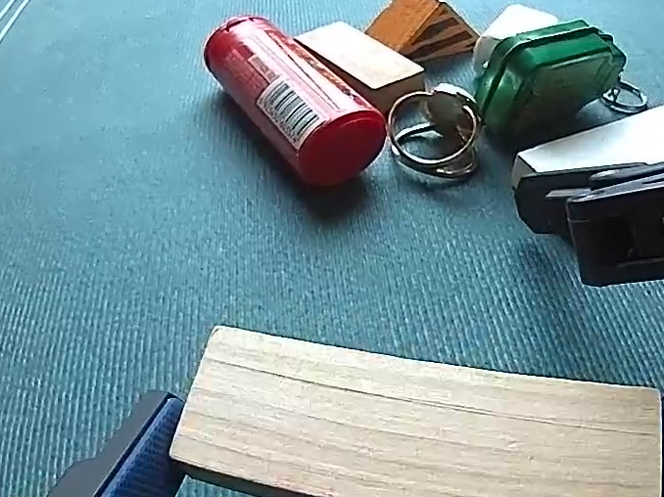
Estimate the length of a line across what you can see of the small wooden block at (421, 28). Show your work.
True span: about 4.0 cm
Endpoints: (388, 5), (457, 54)
Span in pixels = sqrt((457 - 388)^2 + (54 - 5)^2) = 85 px
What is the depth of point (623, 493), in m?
0.092
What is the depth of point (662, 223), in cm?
12.9
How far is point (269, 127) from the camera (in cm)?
19.9
